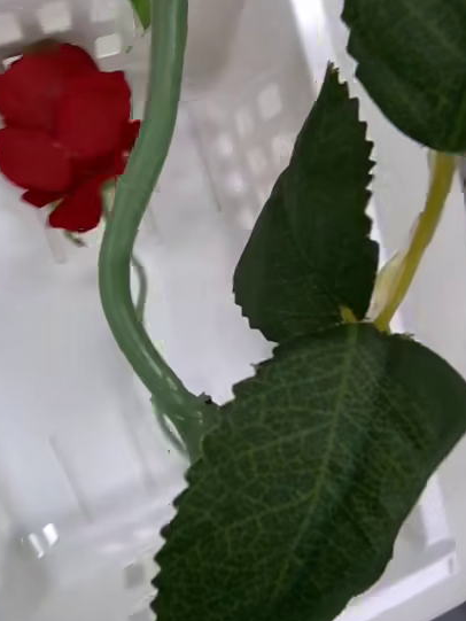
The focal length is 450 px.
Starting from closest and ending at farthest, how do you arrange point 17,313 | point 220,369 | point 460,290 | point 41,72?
point 41,72 → point 17,313 → point 220,369 → point 460,290

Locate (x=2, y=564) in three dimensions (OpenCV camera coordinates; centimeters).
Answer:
(-14.8, 16.3, 28.4)

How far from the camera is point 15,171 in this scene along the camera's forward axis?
0.22 meters

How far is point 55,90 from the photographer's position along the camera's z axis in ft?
0.67

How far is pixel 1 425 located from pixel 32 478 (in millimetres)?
43

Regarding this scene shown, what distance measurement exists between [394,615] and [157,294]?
36.0cm

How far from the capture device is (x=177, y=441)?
0.33 metres

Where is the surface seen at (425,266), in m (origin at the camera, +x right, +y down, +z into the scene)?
(0.152, -0.035, 0.360)

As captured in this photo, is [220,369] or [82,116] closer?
[82,116]

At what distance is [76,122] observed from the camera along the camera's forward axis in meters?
0.21

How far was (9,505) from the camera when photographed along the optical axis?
0.974 ft

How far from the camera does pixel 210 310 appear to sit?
317 millimetres

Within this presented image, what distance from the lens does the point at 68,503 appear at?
31.1 cm

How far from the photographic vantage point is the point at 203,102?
294 millimetres

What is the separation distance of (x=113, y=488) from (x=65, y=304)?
0.14 m

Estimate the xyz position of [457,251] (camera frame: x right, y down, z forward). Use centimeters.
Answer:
(18.1, -4.7, 36.6)

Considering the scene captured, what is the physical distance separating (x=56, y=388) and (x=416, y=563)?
0.798 feet

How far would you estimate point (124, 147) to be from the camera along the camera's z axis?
8.62 inches

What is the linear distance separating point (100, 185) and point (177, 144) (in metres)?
0.09

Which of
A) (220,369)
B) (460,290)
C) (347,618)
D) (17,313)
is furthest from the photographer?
(460,290)

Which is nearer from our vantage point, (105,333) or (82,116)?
(82,116)

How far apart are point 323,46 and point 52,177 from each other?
143 mm
